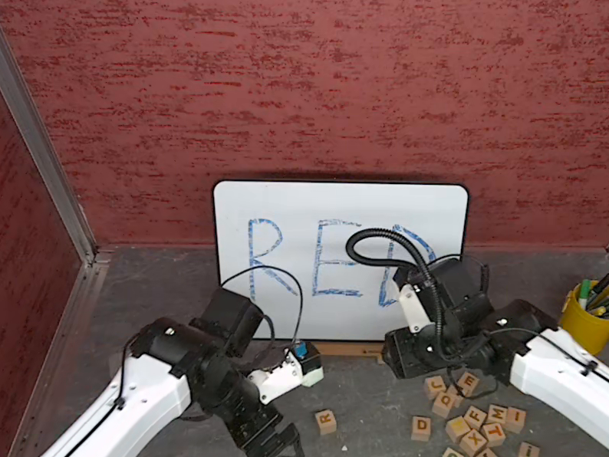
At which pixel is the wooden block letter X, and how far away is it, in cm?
(472, 443), 91.5 cm
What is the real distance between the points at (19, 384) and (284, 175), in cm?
63.2
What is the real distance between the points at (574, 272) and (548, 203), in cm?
16.1
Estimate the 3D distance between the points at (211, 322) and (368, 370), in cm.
46.8
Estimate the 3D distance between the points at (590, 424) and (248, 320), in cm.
37.6
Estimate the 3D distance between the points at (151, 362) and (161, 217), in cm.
74.6
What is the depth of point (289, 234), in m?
0.926
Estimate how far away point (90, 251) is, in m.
1.248
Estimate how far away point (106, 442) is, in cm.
46.9
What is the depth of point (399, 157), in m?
1.074
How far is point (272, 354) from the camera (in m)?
0.681
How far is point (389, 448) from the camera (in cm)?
94.1
